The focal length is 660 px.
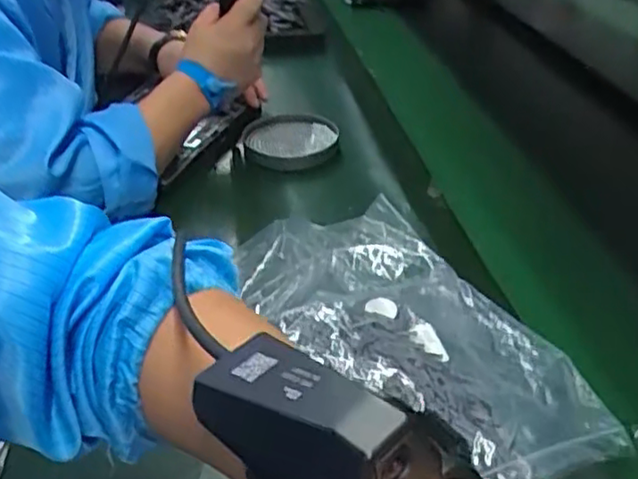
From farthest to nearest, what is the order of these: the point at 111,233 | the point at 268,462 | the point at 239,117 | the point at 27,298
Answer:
1. the point at 239,117
2. the point at 111,233
3. the point at 27,298
4. the point at 268,462

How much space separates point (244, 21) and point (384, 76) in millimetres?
339

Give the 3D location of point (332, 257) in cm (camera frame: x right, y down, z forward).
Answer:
(1.1, 1.6, 57.8)

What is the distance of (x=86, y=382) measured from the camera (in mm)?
278

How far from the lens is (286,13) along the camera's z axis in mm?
1046

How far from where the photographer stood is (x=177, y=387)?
26.7 cm

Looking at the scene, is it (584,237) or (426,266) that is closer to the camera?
(426,266)

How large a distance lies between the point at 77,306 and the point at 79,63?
605mm

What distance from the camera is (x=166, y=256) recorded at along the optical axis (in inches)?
10.91

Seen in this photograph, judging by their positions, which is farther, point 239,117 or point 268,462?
point 239,117

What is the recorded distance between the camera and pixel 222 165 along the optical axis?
0.75 m

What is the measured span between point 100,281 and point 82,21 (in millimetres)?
663

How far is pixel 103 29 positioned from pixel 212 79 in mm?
286

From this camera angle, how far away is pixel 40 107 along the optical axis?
558mm

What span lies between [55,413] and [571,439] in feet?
1.01

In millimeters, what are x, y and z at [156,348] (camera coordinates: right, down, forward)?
(-67, 45, 274)

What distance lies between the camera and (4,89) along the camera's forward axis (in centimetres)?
54.9

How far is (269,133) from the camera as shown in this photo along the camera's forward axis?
80.1 centimetres

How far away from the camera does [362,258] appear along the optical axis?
0.59 meters

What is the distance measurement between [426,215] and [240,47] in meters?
0.27

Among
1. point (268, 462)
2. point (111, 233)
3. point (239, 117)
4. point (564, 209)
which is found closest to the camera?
point (268, 462)

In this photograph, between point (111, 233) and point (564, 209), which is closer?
point (111, 233)

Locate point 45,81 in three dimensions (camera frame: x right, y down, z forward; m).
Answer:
(-0.234, -0.135, 0.560)
